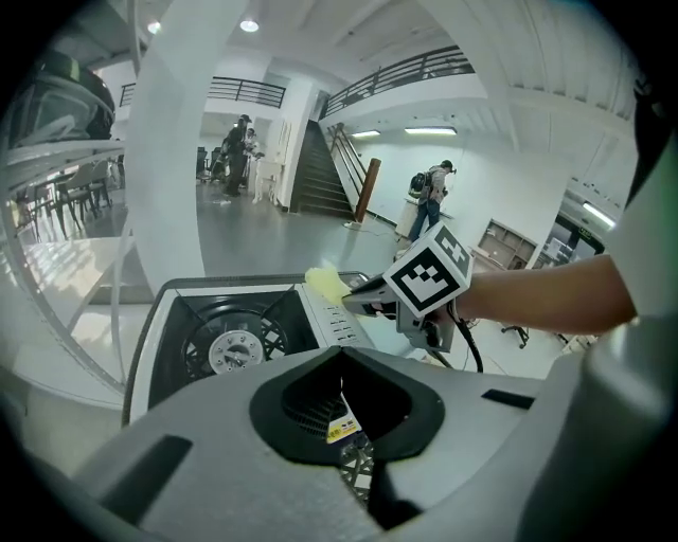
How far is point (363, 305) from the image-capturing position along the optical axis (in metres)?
0.23

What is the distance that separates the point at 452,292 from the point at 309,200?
3058mm

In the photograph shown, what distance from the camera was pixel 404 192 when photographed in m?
3.35

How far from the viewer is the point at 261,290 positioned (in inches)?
10.62

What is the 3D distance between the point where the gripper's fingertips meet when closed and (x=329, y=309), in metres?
0.17

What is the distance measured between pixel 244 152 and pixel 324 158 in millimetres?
1976

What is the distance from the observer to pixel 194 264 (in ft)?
2.16

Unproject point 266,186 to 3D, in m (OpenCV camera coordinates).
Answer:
(-1.364, -1.550, 2.689)

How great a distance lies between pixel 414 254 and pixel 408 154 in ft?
14.15

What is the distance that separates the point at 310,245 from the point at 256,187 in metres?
1.83

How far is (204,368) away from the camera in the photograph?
13.5 centimetres

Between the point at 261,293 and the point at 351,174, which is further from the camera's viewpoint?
the point at 351,174

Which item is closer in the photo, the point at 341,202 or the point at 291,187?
the point at 291,187

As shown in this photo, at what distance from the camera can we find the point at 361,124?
356.4 centimetres

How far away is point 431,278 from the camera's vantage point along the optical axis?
14.5 cm

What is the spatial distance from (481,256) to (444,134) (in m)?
2.67

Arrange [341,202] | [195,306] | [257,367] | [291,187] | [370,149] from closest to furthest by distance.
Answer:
[257,367]
[195,306]
[291,187]
[341,202]
[370,149]

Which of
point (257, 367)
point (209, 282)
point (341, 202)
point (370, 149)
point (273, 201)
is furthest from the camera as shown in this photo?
point (370, 149)

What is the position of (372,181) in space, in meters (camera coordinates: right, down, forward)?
(0.664, -1.702, 2.863)

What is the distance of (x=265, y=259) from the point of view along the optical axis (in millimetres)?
1480

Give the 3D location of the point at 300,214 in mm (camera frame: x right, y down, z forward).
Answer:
(-667, -949, 2680)

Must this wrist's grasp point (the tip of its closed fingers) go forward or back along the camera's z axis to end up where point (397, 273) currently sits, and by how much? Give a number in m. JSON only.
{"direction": "forward", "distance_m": 0.054}

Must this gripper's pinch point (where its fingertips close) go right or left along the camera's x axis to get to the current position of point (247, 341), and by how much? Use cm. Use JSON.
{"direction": "left", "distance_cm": 13.1}

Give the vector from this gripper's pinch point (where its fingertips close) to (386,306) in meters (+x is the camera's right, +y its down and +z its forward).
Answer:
(0.057, -0.001, 0.098)

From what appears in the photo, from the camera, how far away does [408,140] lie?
10.013ft

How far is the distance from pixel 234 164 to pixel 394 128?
3.94 metres

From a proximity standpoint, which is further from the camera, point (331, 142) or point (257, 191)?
point (331, 142)
